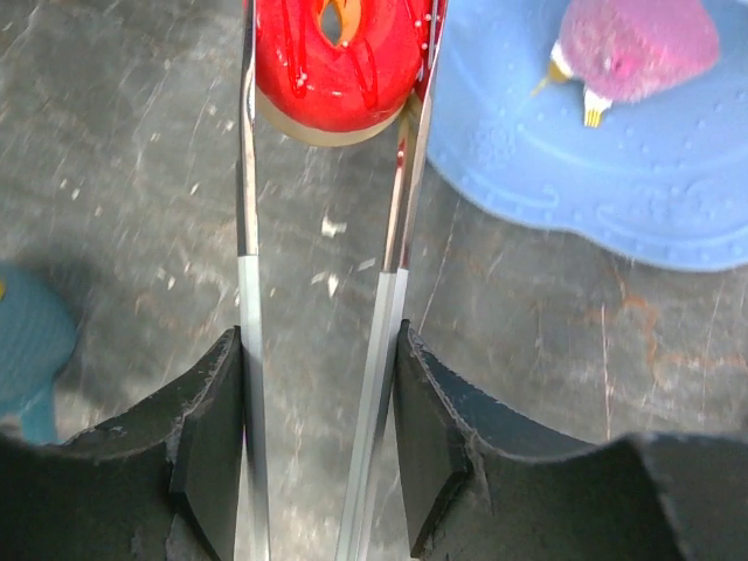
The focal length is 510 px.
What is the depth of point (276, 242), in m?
0.224
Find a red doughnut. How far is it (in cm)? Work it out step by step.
Location: (336, 88)
Endpoints: (256, 73), (417, 73)
Apparent size = 417 − 256 = 161 px
Actual size ≈ 4.5 cm
Distance from the camera = focal length × actual size ÷ apparent size = 510 × 4.5 ÷ 161 = 14.3 cm
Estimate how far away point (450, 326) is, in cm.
22.0
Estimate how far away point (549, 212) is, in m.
0.202
